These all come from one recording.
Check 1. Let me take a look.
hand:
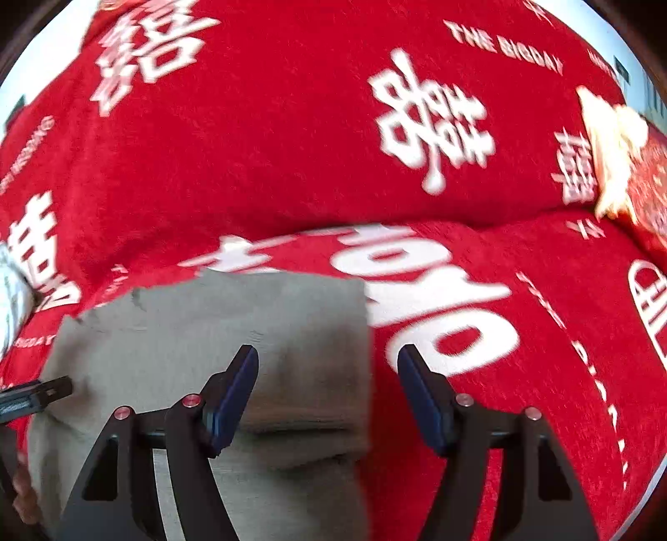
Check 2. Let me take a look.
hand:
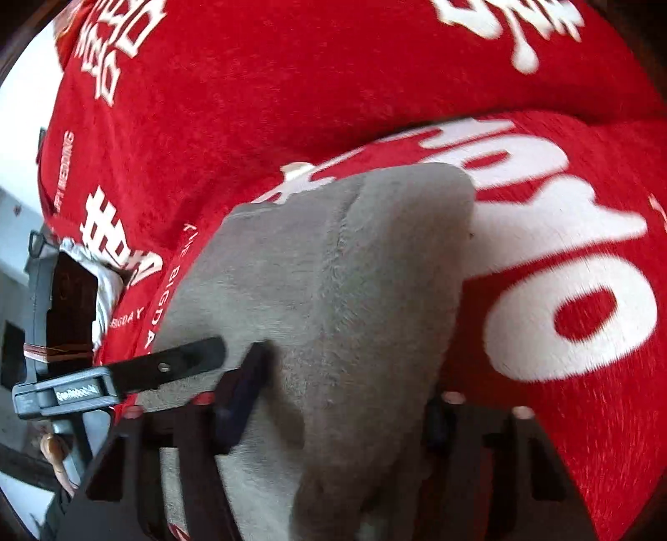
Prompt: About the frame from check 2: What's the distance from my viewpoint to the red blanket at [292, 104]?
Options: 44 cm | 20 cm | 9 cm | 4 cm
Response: 20 cm

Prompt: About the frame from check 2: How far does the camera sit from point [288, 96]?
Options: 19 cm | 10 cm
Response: 19 cm

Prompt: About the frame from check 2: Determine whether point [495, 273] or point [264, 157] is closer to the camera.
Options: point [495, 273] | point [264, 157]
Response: point [495, 273]

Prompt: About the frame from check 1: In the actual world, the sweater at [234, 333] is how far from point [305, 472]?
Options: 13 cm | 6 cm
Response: 13 cm

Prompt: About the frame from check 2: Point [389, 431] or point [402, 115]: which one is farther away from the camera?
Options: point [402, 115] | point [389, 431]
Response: point [402, 115]

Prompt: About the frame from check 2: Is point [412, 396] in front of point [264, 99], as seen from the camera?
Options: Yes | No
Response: Yes

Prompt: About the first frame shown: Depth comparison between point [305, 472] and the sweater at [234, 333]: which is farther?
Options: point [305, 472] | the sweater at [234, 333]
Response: the sweater at [234, 333]

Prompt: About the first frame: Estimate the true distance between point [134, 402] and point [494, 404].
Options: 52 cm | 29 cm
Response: 29 cm

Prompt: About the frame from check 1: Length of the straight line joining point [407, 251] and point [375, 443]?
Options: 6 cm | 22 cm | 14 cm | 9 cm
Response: 22 cm

